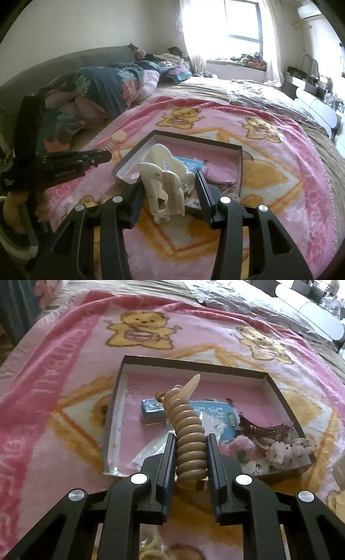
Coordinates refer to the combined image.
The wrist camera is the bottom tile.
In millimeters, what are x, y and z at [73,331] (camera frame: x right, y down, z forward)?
(-249, -207, 427)

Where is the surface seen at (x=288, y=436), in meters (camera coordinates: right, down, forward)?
(0.187, 0.032, 0.293)

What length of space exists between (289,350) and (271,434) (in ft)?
1.544

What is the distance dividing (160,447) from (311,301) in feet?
7.034

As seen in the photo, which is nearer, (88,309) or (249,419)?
(249,419)

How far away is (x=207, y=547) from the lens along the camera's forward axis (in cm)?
19.8

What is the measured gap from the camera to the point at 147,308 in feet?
1.880

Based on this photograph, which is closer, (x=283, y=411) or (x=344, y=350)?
(x=283, y=411)

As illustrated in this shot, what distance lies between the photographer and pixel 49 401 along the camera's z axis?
29.6 cm

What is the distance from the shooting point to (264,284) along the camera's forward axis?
2.024m

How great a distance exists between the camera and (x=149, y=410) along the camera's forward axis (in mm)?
286

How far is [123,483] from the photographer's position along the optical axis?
8.1 centimetres

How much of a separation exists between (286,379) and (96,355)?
466 mm

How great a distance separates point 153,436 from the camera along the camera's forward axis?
289mm

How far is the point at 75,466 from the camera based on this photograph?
0.238m

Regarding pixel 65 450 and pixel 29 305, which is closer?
pixel 65 450

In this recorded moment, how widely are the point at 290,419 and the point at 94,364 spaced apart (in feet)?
1.258
